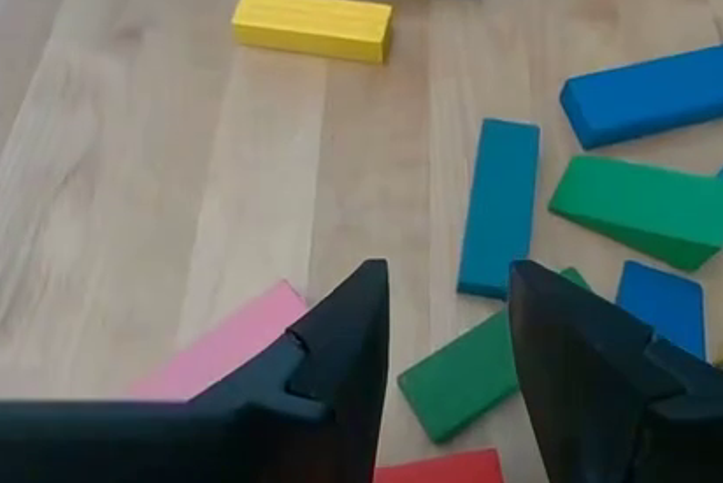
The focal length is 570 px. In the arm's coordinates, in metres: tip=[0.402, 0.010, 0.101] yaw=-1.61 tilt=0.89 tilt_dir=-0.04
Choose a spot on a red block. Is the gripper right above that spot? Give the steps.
Red block: pixel (457, 480)
Spot straight below the gripper: (425, 396)
Offset right in the image: about 0.009 m
Offset up in the image: about -0.025 m
Image right, in the arm's axes = (cos(yaw), sin(yaw)) = (cos(-1.61), sin(-1.61)) = (-0.039, -0.999)
Image up, in the arm's axes = (-sin(yaw), cos(yaw)) = (0.999, -0.039)
Move = offset right * image right + offset up * image up = 0.009 * (-0.039, -0.999) + (-0.025) * (0.999, -0.039) = (-0.025, -0.008) m
New position = tip + move = (0.402, 0.010) + (-0.025, -0.008) = (0.377, 0.002) m
Distance to move = sqrt((-0.025)^2 + (-0.008)^2) = 0.026 m
Lined up (within 0.02 m)? 0.026 >= 0.02, so no
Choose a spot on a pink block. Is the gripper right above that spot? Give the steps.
Pink block: pixel (255, 325)
Spot straight below the gripper: (425, 396)
Offset right in the image: about -0.058 m
Offset up in the image: about 0.024 m
Image right, in the arm's axes = (cos(yaw), sin(yaw)) = (cos(-1.61), sin(-1.61)) = (-0.039, -0.999)
Image up, in the arm's axes = (-sin(yaw), cos(yaw)) = (0.999, -0.039)
Move = offset right * image right + offset up * image up = -0.058 * (-0.039, -0.999) + 0.024 * (0.999, -0.039) = (0.026, 0.057) m
New position = tip + move = (0.402, 0.010) + (0.026, 0.057) = (0.428, 0.067) m
Distance to move = sqrt(0.026^2 + 0.057^2) = 0.063 m
Lined up (within 0.02 m)? 0.063 >= 0.02, so no
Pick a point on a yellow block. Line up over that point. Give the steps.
Yellow block: pixel (306, 23)
Spot straight below the gripper: (425, 396)
Offset right in the image: about -0.049 m
Offset up in the image: about 0.163 m
Image right, in the arm's axes = (cos(yaw), sin(yaw)) = (cos(-1.61), sin(-1.61)) = (-0.039, -0.999)
Image up, in the arm's axes = (-sin(yaw), cos(yaw)) = (0.999, -0.039)
Move = offset right * image right + offset up * image up = -0.049 * (-0.039, -0.999) + 0.163 * (0.999, -0.039) = (0.165, 0.043) m
New position = tip + move = (0.402, 0.010) + (0.165, 0.043) = (0.567, 0.053) m
Distance to move = sqrt(0.165^2 + 0.043^2) = 0.171 m
Already lined up (within 0.02 m)? 0.171 >= 0.02, so no
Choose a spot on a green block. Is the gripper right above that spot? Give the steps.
Green block: pixel (664, 209)
Spot straight below the gripper: (425, 396)
Offset right in the image: about 0.091 m
Offset up in the image: about 0.065 m
Image right, in the arm's axes = (cos(yaw), sin(yaw)) = (cos(-1.61), sin(-1.61)) = (-0.039, -0.999)
Image up, in the arm's axes = (-sin(yaw), cos(yaw)) = (0.999, -0.039)
Move = offset right * image right + offset up * image up = 0.091 * (-0.039, -0.999) + 0.065 * (0.999, -0.039) = (0.061, -0.093) m
New position = tip + move = (0.402, 0.010) + (0.061, -0.093) = (0.463, -0.083) m
Distance to move = sqrt(0.061^2 + (-0.093)^2) = 0.111 m
Lined up (within 0.02 m)? 0.111 >= 0.02, so no
